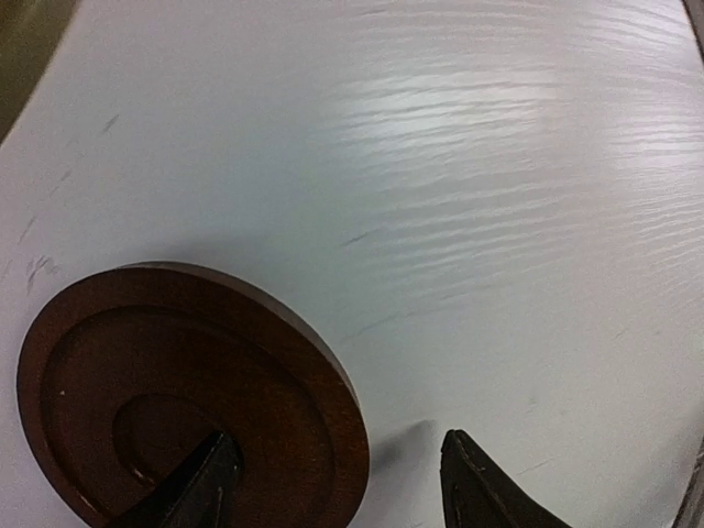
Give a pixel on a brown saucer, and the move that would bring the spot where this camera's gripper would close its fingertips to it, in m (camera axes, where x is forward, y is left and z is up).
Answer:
[165, 374], offset (-0.005, 0.046, 0.022)

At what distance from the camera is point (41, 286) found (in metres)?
0.087

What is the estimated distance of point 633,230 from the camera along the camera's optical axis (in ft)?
0.342

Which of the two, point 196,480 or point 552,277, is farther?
point 552,277

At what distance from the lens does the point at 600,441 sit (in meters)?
0.115

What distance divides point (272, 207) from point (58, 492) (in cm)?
13.0

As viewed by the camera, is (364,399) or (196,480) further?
(364,399)

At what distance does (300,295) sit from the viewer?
0.313ft

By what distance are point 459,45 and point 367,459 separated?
0.389 ft

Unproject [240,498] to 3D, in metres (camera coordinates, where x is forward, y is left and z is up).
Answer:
(0.096, 0.031, -0.075)

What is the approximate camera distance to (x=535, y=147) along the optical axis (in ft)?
0.318

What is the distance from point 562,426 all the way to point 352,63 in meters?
0.139

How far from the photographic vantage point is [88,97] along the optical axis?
82 mm

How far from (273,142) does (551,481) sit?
158 mm

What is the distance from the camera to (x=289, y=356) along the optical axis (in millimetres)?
88

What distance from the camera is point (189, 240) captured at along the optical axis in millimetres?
91

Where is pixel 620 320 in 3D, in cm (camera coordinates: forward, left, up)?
(10.8, -10.1, -2.3)
